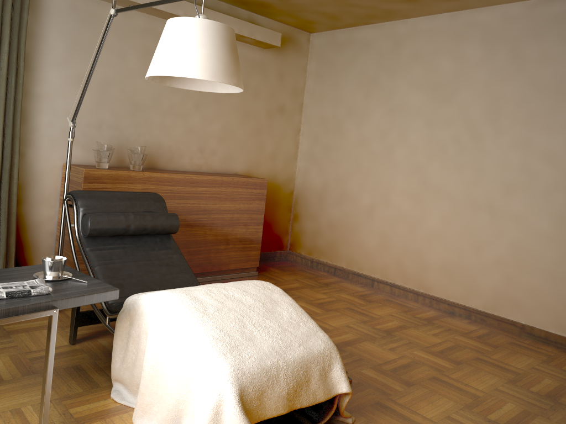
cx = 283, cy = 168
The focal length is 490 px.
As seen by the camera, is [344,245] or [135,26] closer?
[135,26]

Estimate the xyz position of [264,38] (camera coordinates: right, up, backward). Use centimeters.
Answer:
(-17, 121, -456)

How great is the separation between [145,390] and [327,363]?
732mm

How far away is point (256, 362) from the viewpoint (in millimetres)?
1774

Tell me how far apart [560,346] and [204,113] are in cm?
333

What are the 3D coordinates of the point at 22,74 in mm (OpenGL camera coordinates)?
(-1716, 616, -3221)

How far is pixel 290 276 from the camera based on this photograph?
4.61 metres

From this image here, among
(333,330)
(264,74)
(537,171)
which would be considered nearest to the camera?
(333,330)

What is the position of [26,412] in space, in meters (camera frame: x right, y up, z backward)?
(-1.03, -0.98, -1.95)

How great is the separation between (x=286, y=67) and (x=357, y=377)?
10.9 ft

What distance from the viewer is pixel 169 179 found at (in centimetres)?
379

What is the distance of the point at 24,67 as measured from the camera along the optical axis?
3.22 m

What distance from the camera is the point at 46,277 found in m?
2.02

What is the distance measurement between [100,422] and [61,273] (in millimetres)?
615

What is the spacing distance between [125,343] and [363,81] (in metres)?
3.38

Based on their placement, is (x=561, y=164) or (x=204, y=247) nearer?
(x=561, y=164)

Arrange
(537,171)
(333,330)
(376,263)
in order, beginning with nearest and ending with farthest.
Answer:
(333,330), (537,171), (376,263)

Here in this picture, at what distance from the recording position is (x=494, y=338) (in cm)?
344

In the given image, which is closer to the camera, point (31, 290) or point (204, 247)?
point (31, 290)

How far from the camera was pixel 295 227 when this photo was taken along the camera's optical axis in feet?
17.4

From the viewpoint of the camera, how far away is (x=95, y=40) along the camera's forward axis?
147 inches

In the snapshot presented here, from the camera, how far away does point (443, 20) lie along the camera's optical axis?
13.6ft

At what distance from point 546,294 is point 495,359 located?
0.72m
